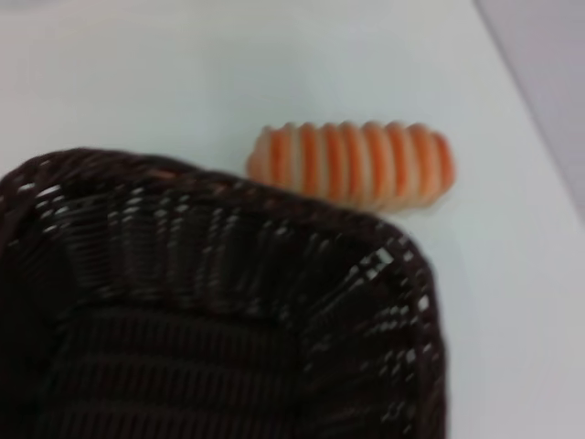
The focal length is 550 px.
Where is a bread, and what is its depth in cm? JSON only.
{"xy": [352, 164], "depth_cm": 34.6}
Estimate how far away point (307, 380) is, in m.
0.314
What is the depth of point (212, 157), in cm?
37.9
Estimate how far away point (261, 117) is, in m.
0.408
